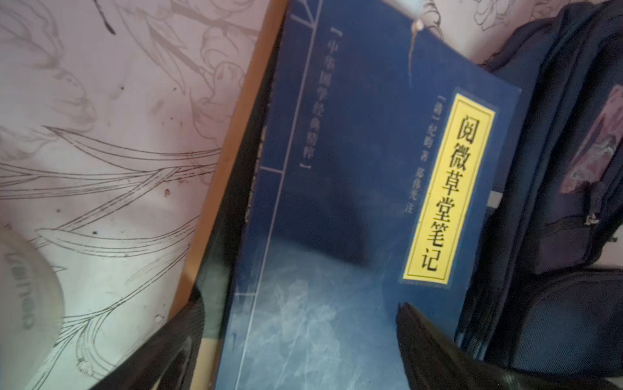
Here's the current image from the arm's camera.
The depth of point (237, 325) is 0.09 m.
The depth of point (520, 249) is 0.17 m.
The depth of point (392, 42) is 0.09 m.
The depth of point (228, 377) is 0.09 m.
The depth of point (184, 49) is 0.10 m.
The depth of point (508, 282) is 0.17 m.
